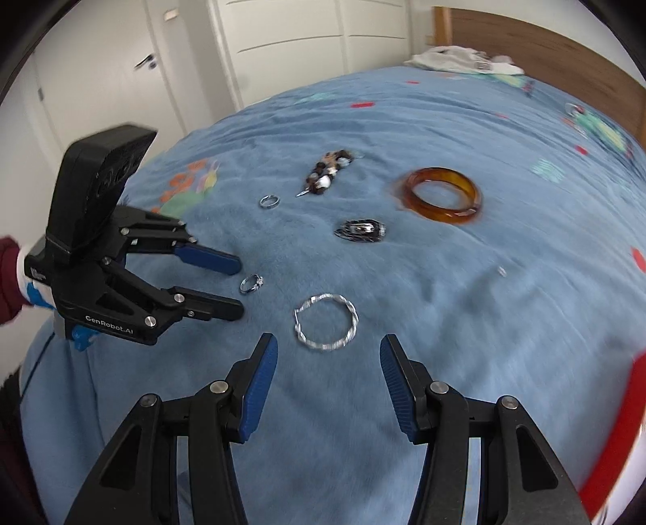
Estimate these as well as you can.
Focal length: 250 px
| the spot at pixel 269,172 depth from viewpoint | 28.2 centimetres |
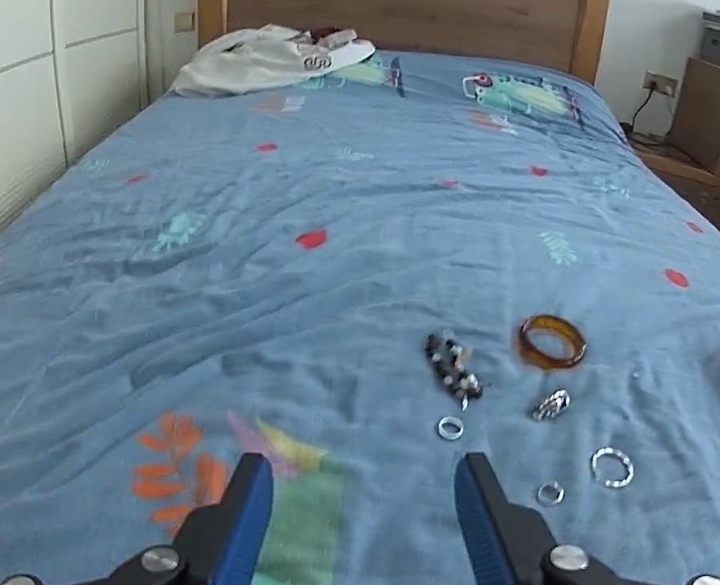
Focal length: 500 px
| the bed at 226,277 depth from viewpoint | 55.2 centimetres |
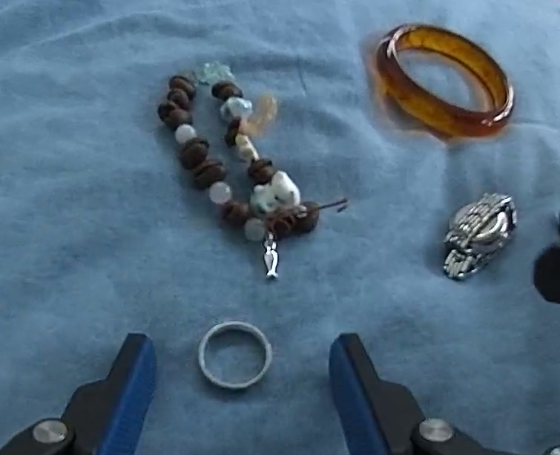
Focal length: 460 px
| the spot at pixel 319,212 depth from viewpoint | 15.9 centimetres |
